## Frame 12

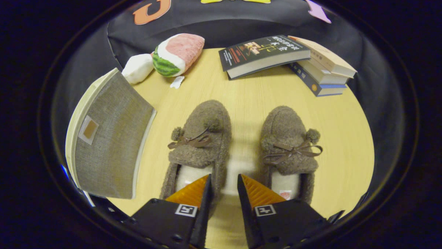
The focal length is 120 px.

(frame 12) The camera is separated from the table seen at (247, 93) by 27 centimeters.
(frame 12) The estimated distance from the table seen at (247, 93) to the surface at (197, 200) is 26 centimeters.
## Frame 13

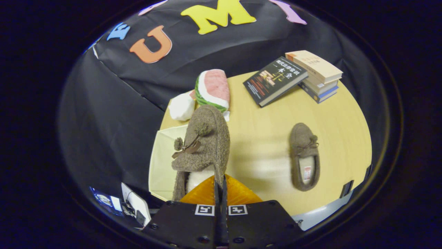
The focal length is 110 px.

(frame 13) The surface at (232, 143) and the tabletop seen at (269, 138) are 14 centimeters apart.
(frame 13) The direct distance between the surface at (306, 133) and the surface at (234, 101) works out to 36 centimeters.
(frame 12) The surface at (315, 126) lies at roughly 20 centimeters from the camera.
